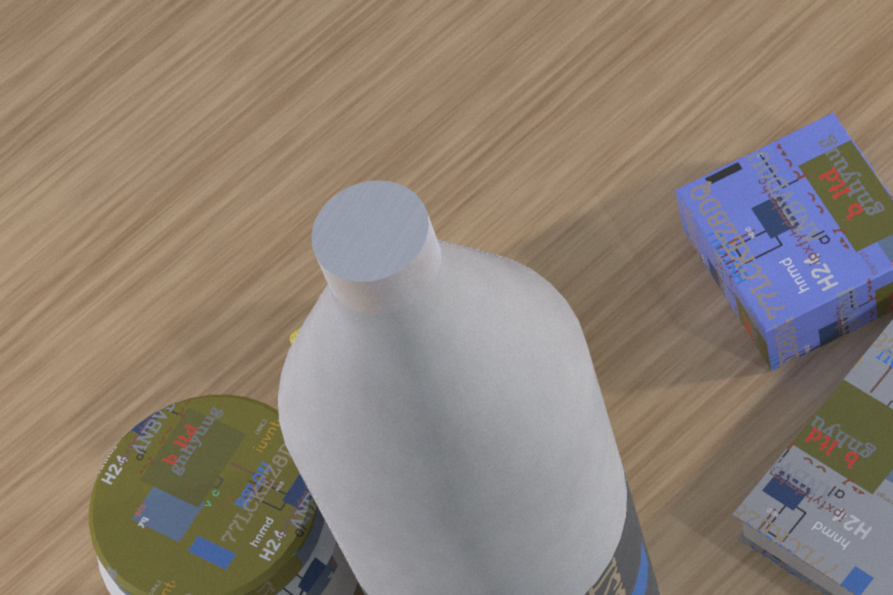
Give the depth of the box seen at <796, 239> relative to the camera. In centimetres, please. 91.7 cm
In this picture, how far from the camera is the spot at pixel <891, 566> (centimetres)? 85.3 cm
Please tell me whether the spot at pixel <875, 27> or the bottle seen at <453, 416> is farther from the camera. the spot at pixel <875, 27>
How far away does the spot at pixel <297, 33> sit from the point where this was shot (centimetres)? 105.5 cm
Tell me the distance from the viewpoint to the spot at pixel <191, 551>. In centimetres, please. 78.7 cm
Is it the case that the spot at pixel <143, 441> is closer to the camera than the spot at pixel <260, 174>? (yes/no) yes
